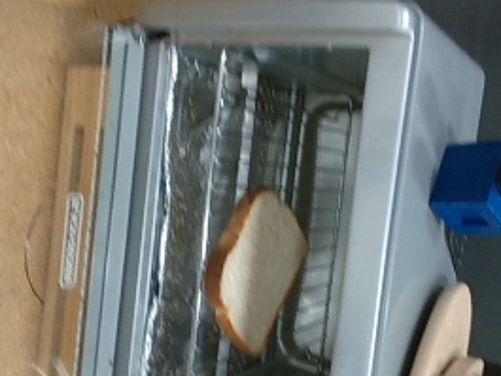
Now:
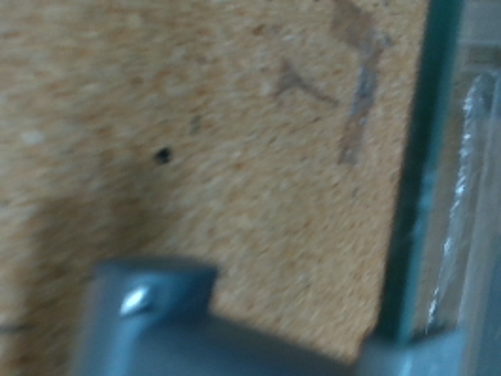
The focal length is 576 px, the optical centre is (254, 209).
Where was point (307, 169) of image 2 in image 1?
out of view
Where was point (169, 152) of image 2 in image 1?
out of view
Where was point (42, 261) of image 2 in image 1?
out of view
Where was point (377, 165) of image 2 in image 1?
out of view
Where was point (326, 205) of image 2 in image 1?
out of view
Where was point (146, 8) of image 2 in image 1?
out of view
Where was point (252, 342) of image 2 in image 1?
out of view
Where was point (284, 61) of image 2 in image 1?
out of view
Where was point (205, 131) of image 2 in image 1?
out of view
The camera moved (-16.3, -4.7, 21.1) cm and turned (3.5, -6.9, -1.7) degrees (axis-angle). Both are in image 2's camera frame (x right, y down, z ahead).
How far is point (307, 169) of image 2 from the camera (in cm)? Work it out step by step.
In image 1: out of view, so can't triangulate
Depth by eye ~ 15.9 cm
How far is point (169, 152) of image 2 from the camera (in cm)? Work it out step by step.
In image 1: out of view, so can't triangulate
Depth by eye ~ 12.0 cm
